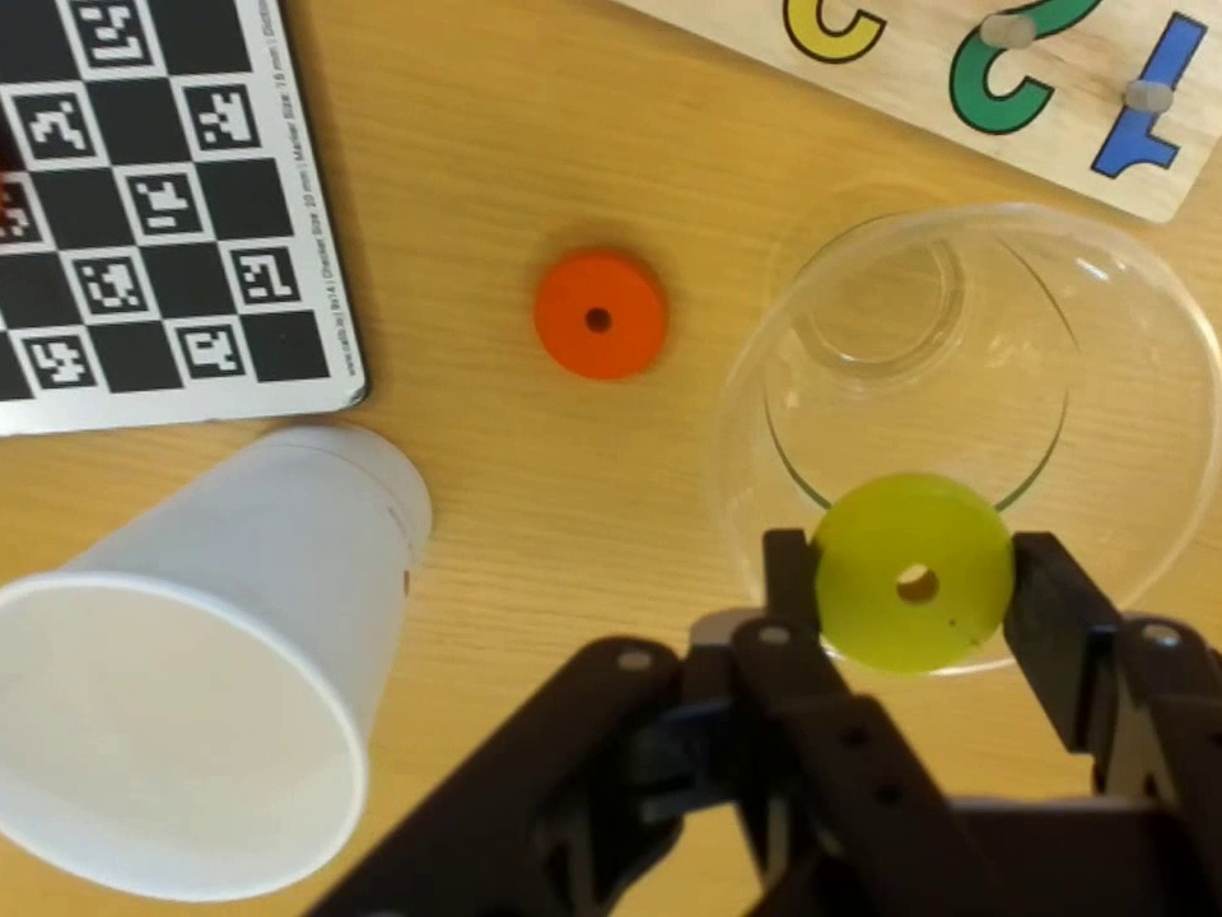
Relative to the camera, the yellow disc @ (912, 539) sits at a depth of 16 centimeters.
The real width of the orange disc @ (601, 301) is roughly 4 centimeters.
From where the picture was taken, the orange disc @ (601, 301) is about 25 centimeters away.
